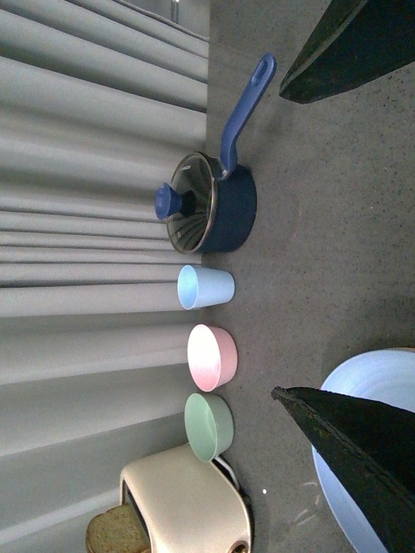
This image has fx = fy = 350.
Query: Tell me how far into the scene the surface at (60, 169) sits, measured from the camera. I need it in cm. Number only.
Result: 56
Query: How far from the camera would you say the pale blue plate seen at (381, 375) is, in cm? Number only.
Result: 34
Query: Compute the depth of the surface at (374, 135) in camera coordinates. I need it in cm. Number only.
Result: 37
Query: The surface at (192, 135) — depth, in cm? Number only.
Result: 69
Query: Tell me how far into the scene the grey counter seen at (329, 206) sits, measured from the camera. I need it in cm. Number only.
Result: 42
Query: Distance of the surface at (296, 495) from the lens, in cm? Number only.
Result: 47
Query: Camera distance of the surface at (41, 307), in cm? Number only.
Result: 53
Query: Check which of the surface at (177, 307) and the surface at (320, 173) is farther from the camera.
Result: surface at (177, 307)
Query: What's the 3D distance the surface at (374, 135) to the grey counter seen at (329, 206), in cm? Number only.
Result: 9
